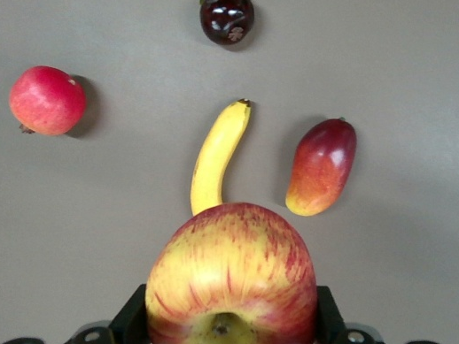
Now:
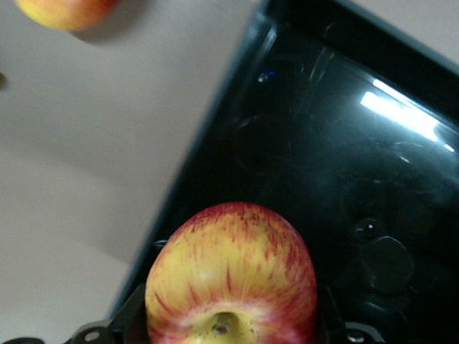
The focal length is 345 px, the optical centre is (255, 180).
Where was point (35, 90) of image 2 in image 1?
hidden
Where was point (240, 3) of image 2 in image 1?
[400, 179]
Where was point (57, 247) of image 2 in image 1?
hidden
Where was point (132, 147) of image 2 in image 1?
[339, 268]
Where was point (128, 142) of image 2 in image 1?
[336, 265]
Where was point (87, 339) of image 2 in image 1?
on the gripper
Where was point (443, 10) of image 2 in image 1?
out of view
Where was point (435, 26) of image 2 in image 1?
out of view
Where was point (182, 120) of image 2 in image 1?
[370, 247]
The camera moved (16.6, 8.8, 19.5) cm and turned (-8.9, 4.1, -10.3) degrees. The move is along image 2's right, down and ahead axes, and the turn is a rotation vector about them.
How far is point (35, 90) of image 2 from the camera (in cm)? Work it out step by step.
Match in image 1: hidden, so can't triangulate
Depth by eye ≈ 27.4 cm
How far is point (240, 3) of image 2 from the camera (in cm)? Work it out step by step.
Match in image 1: (400, 179)
Lens distortion: small
Without the rotation = (400, 179) rotated by (8.9, -4.1, 10.3) degrees = (375, 149)
Disparity in y = 149 − 3 = 146 px
Pixels from centre = 149 − 180 = -31 px
Depth = (focal length × move down − pixels from centre × move ahead) ÷ disparity = (345 × 8.8 − (-31) × 19.5) ÷ 146 = (3036 − (-604.5)) ÷ 146 = 3640.5 ÷ 146 = 24.9 cm
